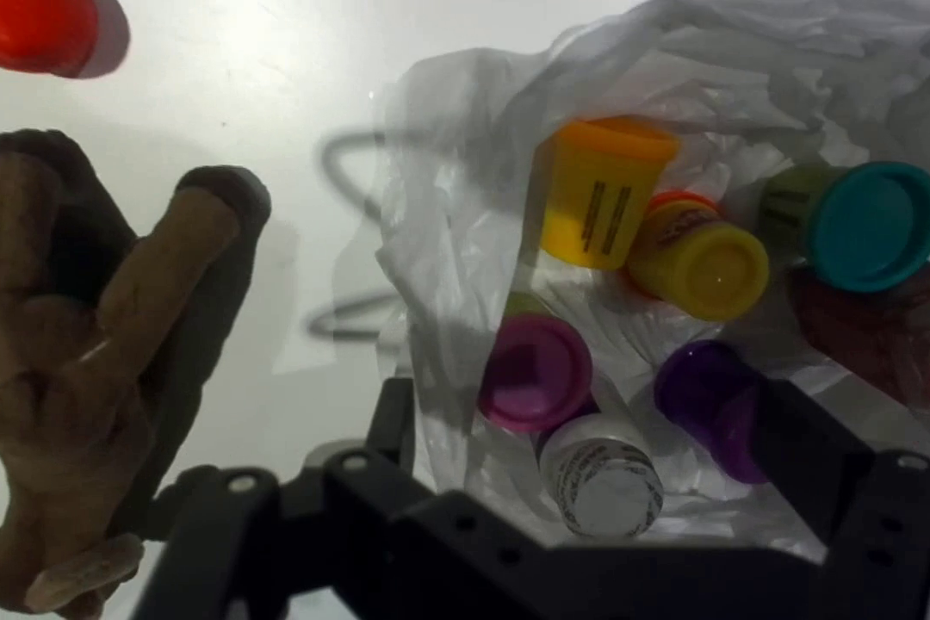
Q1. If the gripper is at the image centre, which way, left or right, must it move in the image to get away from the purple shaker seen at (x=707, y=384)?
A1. Left

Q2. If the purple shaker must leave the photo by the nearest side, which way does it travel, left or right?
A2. Right

